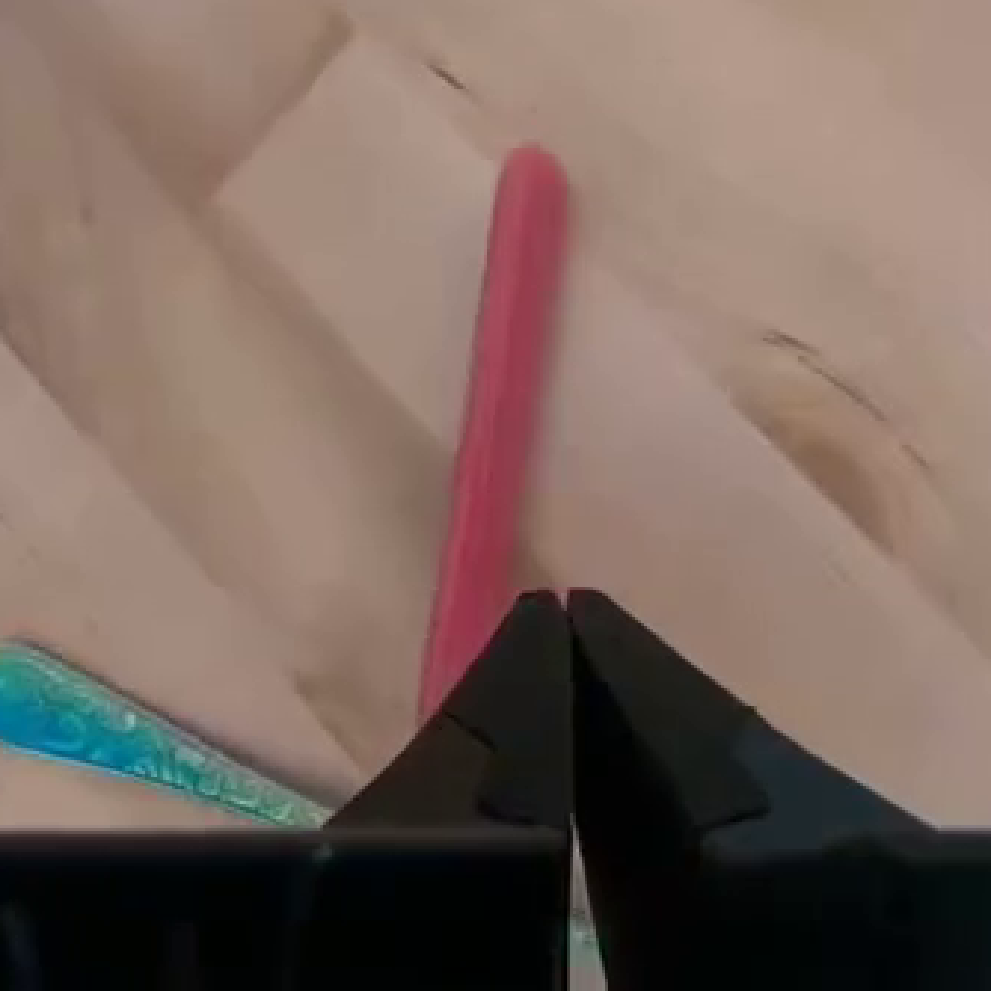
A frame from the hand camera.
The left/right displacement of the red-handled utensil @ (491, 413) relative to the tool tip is 0.01 m left.
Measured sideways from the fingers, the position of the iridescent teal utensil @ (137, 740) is 0.08 m left.
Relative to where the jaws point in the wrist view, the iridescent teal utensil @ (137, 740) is 0.06 m down.
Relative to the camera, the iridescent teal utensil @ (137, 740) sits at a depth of 0.18 m.
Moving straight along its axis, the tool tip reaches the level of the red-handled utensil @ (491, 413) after 0.06 m.
